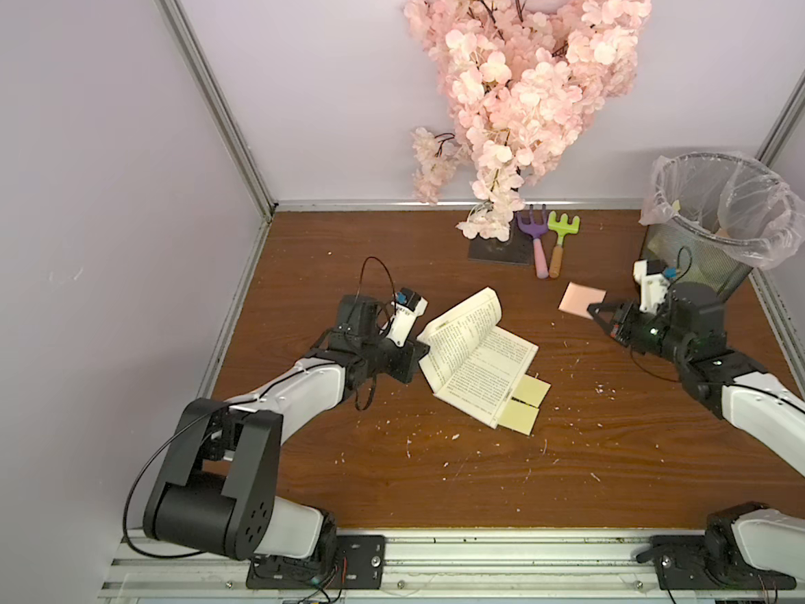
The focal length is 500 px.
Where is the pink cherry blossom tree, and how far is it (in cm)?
(512, 78), 67.4 cm
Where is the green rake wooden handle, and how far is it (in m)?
(562, 226), 1.178 m
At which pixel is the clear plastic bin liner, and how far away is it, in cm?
(734, 203), 95.7 cm
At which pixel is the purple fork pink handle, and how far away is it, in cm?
(534, 228), 118.4 cm
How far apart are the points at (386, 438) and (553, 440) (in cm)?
29.3
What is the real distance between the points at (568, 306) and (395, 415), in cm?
36.9
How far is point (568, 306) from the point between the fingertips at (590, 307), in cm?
4.7
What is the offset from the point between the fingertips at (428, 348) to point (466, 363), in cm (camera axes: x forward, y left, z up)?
3.6, -7.1, -3.5
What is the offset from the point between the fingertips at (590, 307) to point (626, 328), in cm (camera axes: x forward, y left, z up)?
-9.9, -3.0, -1.9
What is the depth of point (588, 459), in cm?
85.4
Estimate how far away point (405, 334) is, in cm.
82.7
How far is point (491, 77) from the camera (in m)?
0.67
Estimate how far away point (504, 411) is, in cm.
89.1
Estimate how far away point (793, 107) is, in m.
1.02
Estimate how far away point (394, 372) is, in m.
0.83
